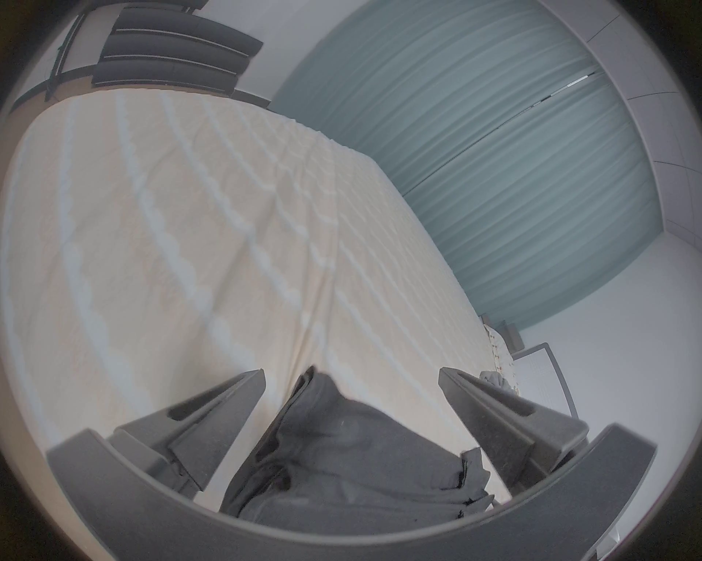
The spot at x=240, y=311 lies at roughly 14.5 cm from the camera.
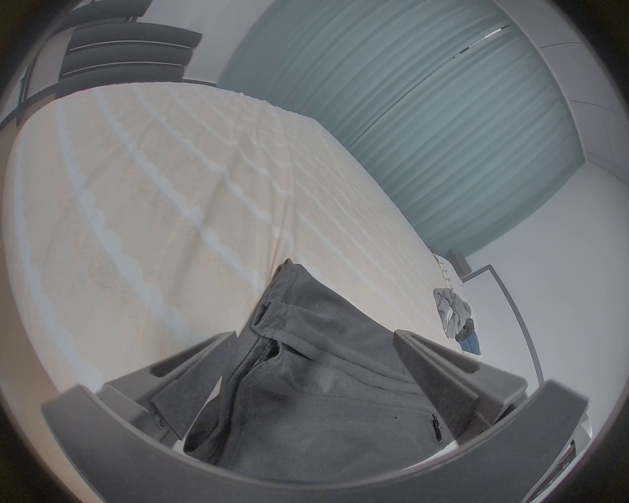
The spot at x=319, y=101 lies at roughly 118.1 cm from the camera.
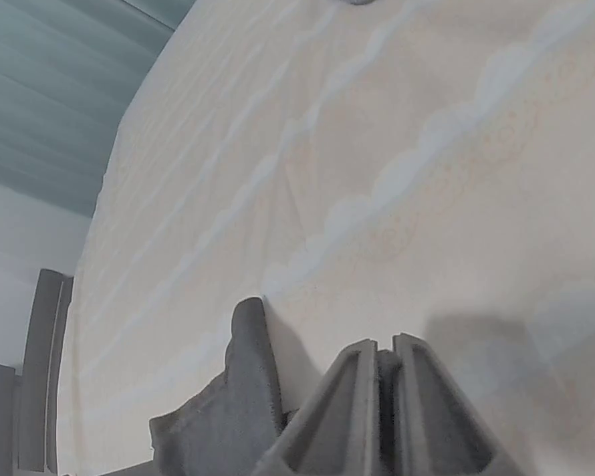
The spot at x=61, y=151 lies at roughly 185.1 cm from the camera.
